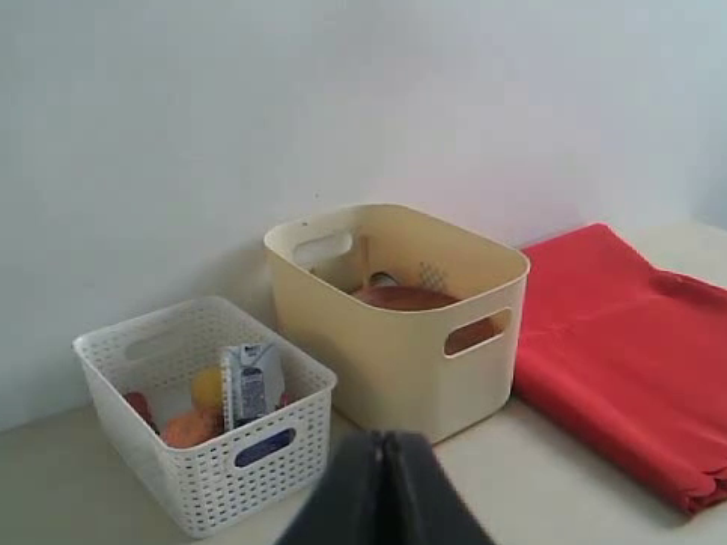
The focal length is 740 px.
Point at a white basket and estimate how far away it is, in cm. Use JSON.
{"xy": [151, 353], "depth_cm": 70.3}
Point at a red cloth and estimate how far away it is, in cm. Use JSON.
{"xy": [700, 386], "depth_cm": 70.7}
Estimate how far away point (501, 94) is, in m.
0.84
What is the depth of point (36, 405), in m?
0.69
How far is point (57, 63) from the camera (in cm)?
58.5
